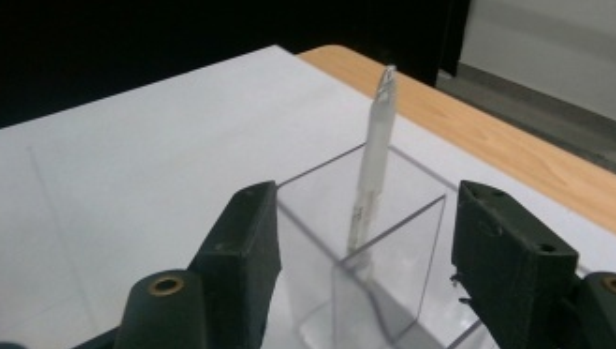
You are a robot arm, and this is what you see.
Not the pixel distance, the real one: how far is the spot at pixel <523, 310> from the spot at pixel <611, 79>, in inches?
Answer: 65.6
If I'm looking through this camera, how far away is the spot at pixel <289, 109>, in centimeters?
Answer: 41.4
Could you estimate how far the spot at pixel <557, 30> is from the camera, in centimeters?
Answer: 142.6
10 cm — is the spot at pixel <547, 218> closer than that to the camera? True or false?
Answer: false
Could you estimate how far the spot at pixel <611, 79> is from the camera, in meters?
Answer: 1.352
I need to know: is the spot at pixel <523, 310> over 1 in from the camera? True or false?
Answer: true
